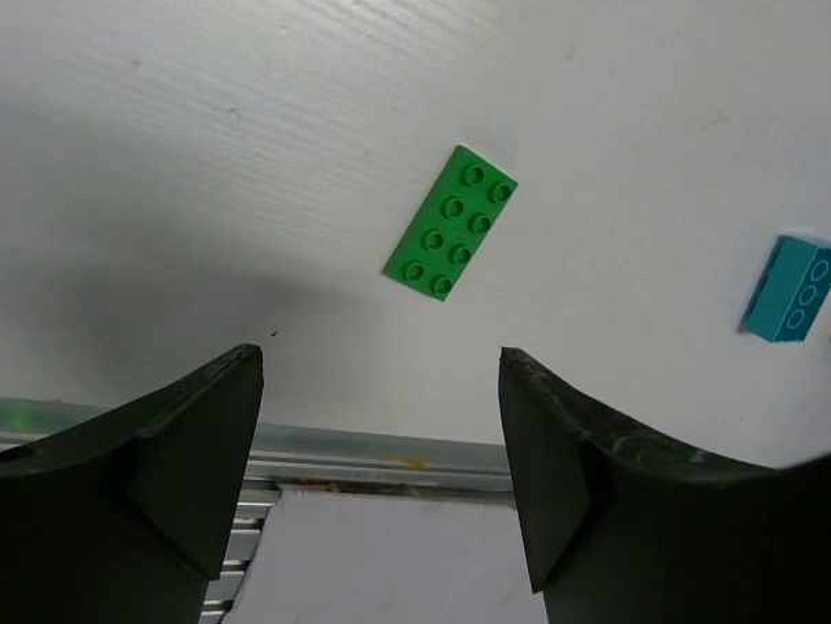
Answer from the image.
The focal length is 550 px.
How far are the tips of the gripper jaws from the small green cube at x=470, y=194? 11.1cm
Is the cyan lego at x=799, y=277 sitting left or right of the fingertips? right
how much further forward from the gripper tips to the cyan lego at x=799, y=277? 12.9cm
